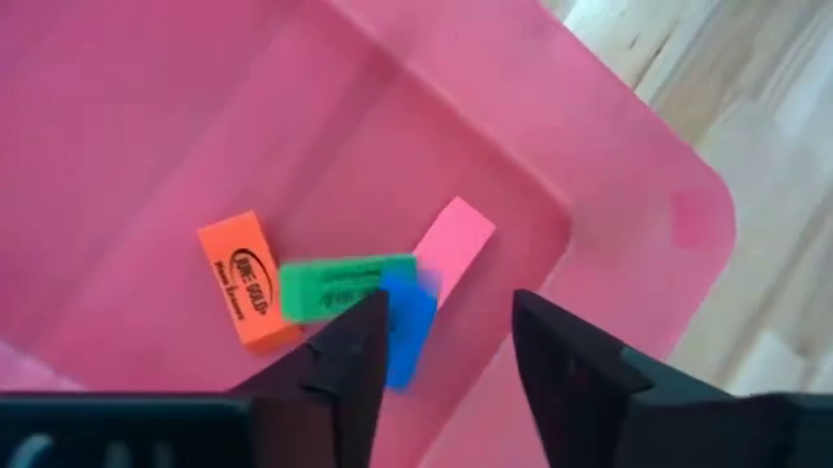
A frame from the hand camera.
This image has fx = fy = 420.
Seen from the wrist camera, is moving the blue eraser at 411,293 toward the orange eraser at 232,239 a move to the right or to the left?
Left

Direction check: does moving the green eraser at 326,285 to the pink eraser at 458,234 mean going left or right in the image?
Right

